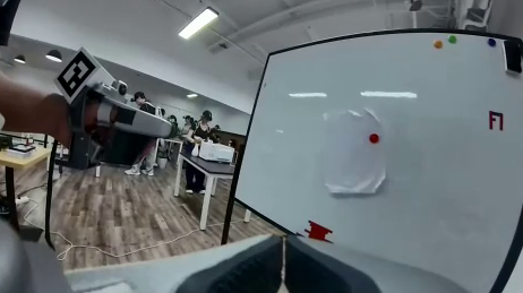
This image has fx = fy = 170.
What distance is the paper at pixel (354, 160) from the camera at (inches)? Estimated at 22.6 in.
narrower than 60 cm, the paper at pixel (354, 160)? Yes.
